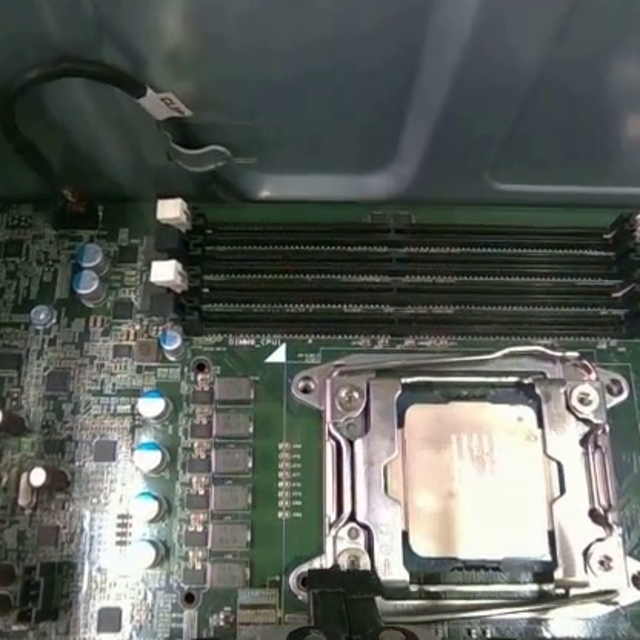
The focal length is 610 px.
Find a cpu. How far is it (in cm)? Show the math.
Pixel: (476, 482)
Endpoints: (475, 400), (475, 560)
Apparent span = 560 - 400 = 160 px
Physical span ~ 4.5 cm
Distance = focal length * physical span / apparent span = 610 * 4.5 / 160 = 17.2 cm
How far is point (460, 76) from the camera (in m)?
0.153
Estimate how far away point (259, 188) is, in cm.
20.2
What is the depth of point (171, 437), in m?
0.182
